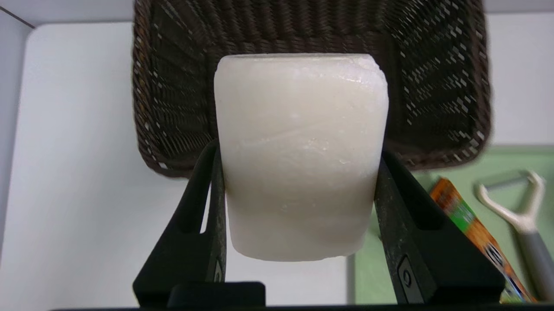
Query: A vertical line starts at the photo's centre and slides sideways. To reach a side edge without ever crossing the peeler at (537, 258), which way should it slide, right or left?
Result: left
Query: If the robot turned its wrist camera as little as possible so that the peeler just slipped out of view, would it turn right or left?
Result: left
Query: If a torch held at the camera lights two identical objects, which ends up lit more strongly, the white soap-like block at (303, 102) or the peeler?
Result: the white soap-like block
